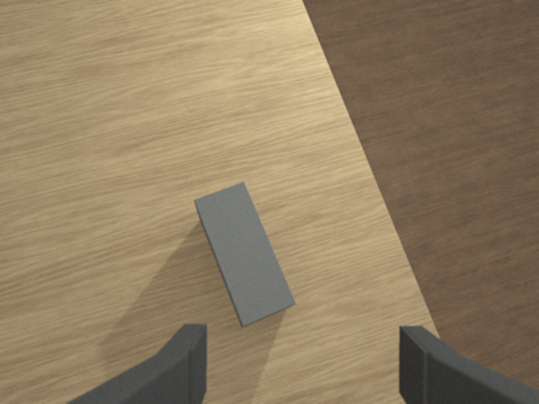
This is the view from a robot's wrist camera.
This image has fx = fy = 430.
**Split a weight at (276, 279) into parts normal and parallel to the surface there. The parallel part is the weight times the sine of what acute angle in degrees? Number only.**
0

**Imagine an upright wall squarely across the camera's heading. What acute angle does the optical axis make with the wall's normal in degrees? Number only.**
72

